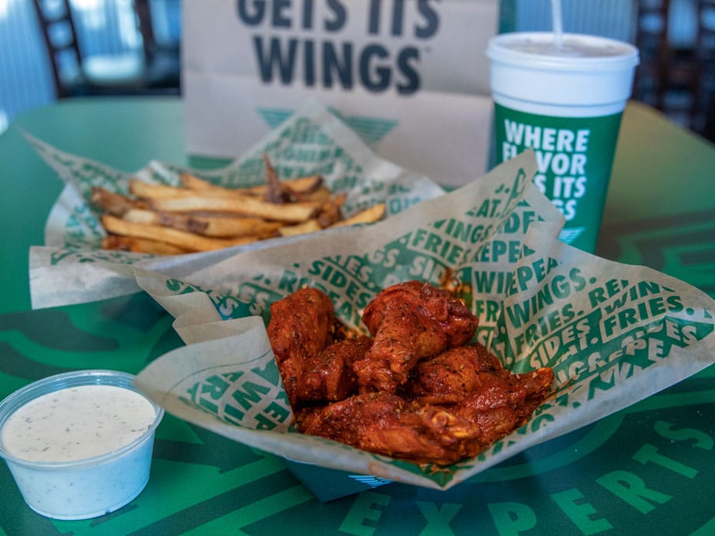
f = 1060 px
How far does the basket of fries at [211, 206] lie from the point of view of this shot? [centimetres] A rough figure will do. 68
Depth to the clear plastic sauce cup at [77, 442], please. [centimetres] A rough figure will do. 48
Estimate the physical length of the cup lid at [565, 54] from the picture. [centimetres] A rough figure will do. 9
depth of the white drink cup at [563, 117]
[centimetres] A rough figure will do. 61
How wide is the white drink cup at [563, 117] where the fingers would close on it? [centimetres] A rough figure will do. 8
